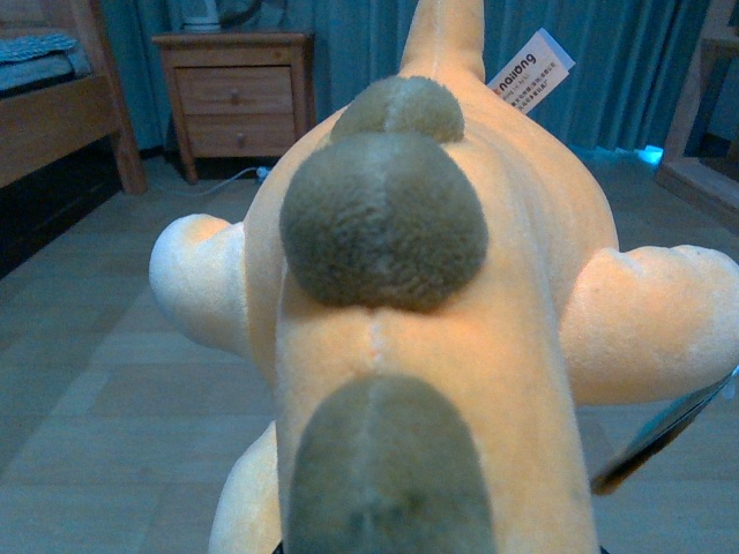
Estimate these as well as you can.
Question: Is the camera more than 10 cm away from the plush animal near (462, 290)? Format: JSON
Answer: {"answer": false}

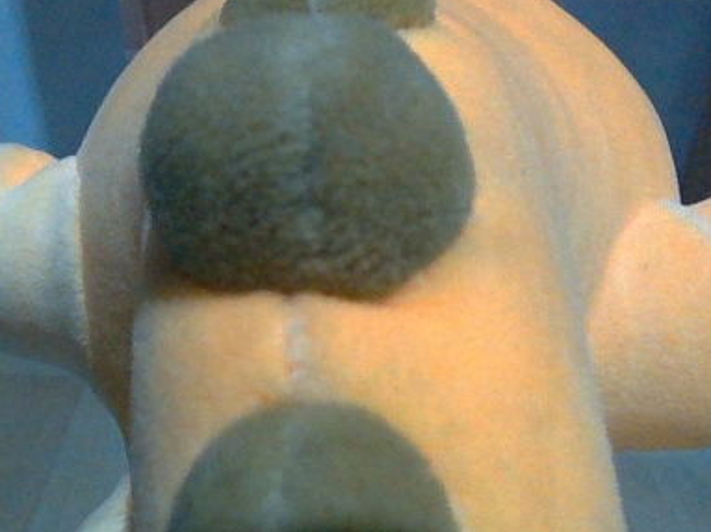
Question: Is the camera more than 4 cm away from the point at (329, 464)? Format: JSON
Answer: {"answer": true}

